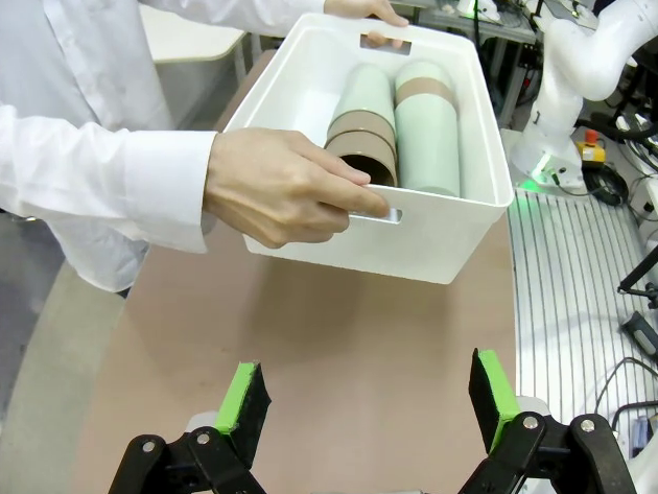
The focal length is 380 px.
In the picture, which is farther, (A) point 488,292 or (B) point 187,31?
(B) point 187,31

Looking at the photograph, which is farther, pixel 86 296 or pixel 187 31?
pixel 86 296

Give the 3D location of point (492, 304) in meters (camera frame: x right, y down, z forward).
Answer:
(0.249, 0.087, 0.537)

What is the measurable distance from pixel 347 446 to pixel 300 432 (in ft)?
0.202

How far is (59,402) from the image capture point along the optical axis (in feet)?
4.010

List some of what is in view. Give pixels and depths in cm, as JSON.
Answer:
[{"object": "cups", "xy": [428, 131], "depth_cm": 41.2}, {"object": "basket", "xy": [412, 241], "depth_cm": 34.9}]

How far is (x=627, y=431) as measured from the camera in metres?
0.503

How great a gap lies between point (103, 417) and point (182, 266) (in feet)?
0.875

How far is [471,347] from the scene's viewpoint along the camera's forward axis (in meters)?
0.500

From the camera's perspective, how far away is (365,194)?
0.277 meters

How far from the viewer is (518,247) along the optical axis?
2.504 feet

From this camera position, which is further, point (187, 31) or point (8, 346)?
point (8, 346)

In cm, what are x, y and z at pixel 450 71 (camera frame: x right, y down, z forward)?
(17.9, -25.9, 49.8)

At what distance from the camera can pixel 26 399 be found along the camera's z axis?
1208 millimetres

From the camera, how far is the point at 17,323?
4.640ft

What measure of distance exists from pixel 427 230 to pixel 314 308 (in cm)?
25.6

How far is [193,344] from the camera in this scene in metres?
0.503

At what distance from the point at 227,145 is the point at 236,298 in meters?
0.324
